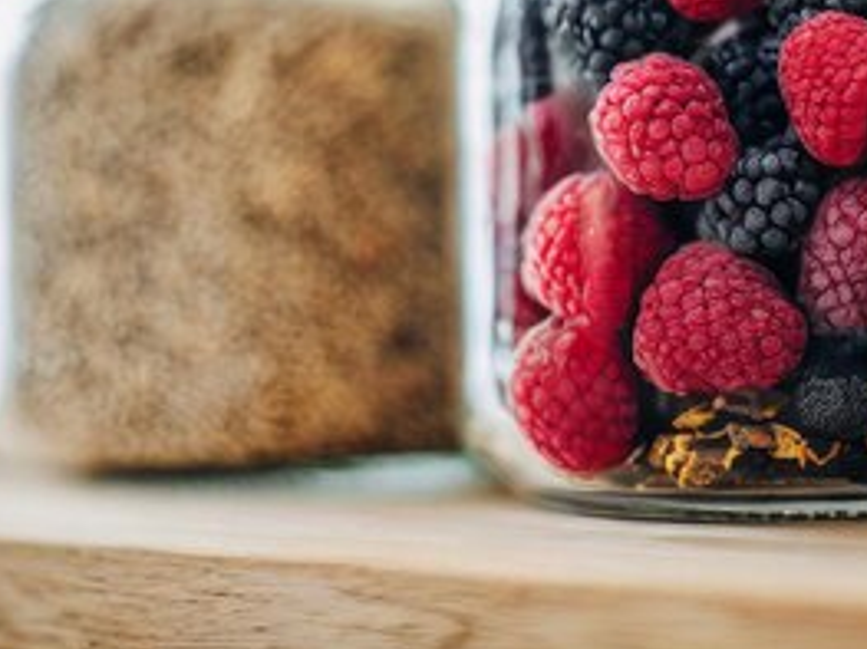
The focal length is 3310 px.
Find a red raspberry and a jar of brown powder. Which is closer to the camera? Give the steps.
Red raspberry: at (717, 324), depth ≈ 42.5 cm
Jar of brown powder: at (222, 126), depth ≈ 50.8 cm
Comparison: 42.5 < 50.8
Closer to the camera: red raspberry
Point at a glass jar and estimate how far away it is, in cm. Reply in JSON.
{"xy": [766, 110], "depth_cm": 43.4}
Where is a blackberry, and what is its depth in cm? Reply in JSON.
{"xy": [614, 8], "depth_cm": 44.3}
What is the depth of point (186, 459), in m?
0.51
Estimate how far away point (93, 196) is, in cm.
51.3
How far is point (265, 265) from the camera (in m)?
0.51
